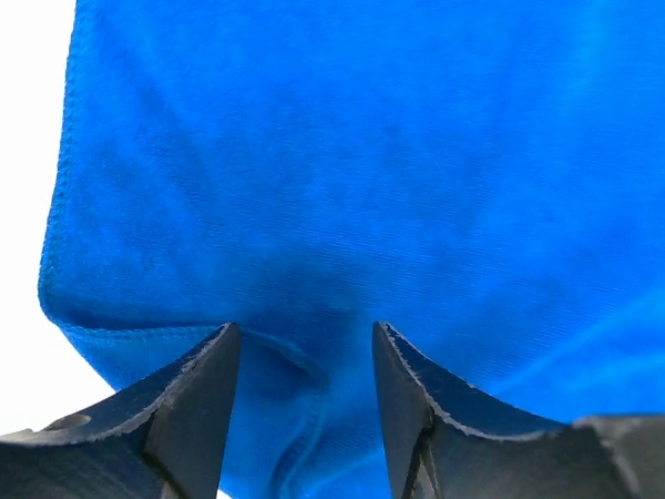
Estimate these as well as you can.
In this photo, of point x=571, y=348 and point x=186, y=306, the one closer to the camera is point x=186, y=306.
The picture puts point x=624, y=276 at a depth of 7.1 in.
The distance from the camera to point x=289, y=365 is 6.5 in.
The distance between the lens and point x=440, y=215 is 6.3 in.
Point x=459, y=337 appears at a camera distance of 6.8 in.
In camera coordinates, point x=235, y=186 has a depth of 5.8 in.
